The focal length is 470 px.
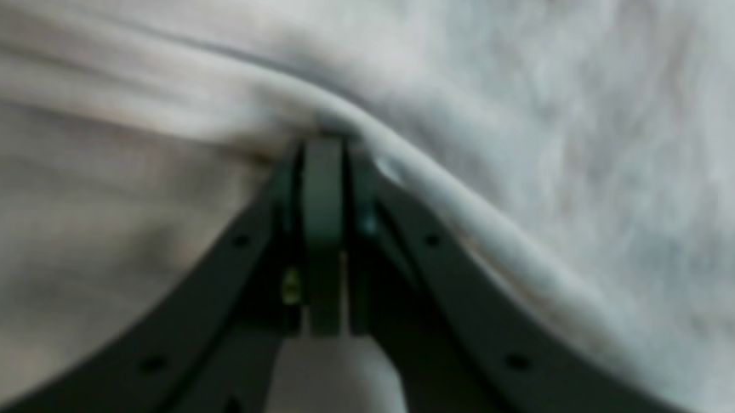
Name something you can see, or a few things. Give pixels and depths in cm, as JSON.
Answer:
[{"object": "t-shirt", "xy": [48, 146], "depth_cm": 11.1}]

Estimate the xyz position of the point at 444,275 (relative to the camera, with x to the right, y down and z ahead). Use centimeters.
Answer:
(1.2, 1.1, 7.6)

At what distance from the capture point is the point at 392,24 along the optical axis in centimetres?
13.1

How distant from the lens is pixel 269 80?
0.115 meters

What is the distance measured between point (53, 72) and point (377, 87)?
0.081 meters

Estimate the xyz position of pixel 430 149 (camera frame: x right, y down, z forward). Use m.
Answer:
(0.017, -0.015, 0.126)

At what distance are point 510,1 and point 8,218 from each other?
149 millimetres

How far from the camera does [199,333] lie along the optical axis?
63mm

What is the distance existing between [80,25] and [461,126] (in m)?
0.102

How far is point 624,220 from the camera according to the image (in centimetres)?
13.8

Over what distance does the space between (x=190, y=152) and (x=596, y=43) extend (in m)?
0.124

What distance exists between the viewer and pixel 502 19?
14.0 cm

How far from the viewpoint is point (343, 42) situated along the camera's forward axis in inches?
4.85

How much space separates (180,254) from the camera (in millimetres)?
118

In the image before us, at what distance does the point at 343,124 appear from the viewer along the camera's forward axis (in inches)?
4.72
